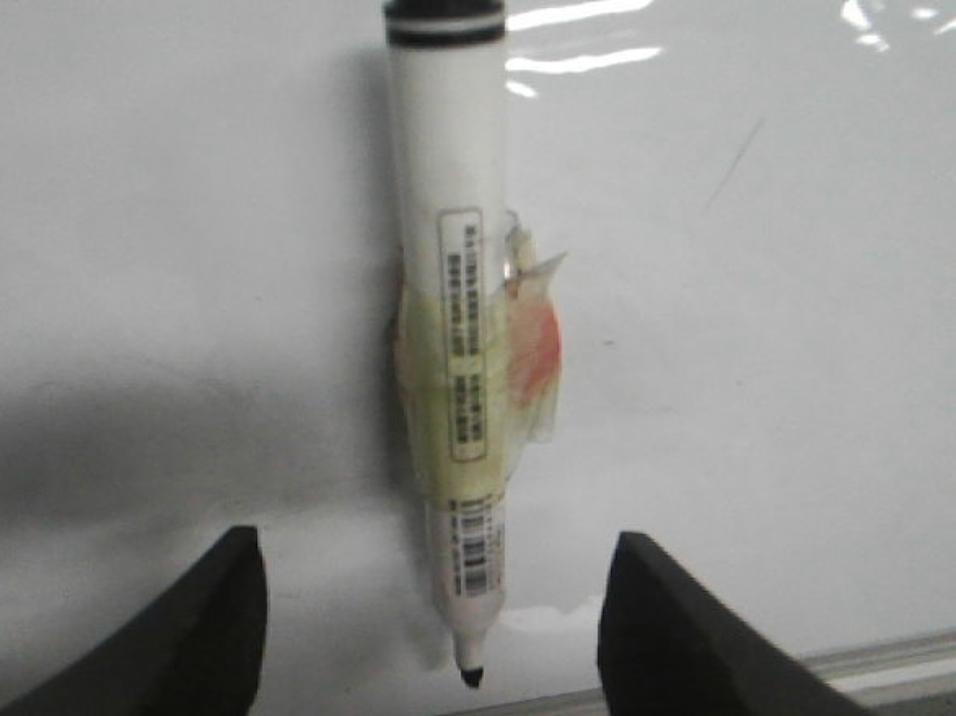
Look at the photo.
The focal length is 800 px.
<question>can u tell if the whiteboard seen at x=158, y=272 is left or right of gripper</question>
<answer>left</answer>
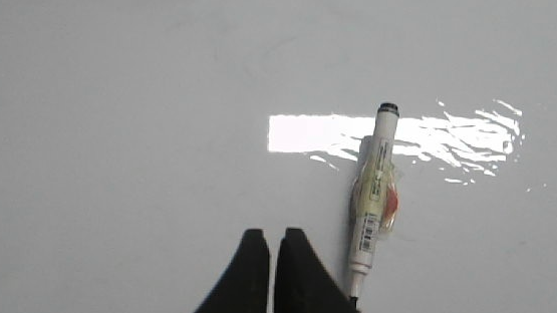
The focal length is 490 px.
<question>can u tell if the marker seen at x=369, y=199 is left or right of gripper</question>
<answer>right</answer>
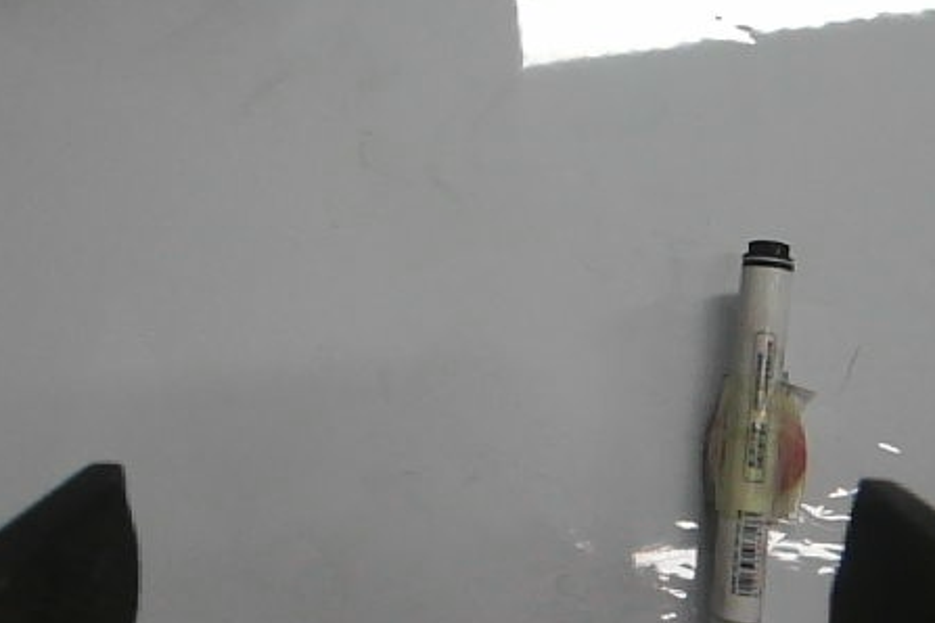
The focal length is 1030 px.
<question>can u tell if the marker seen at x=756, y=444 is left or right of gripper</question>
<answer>right</answer>
